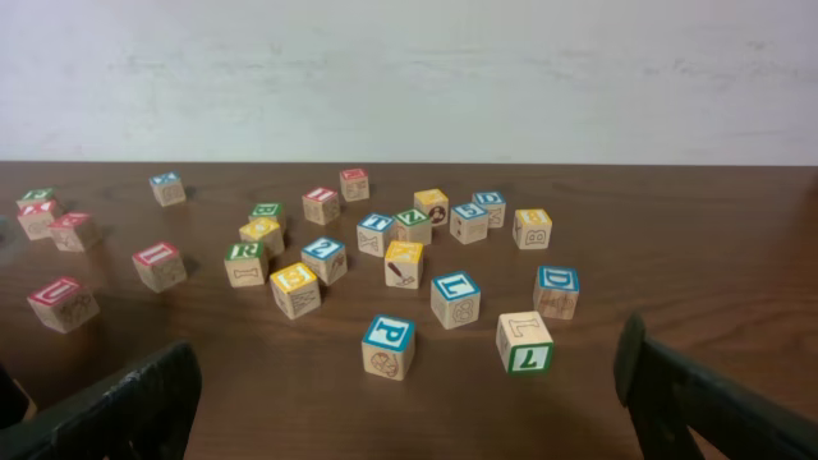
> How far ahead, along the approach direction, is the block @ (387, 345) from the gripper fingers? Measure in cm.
Approximately 15.0 centimetres.
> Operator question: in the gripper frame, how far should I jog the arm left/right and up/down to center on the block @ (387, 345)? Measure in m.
Move the gripper 0.013 metres to the left and 0.117 metres down.
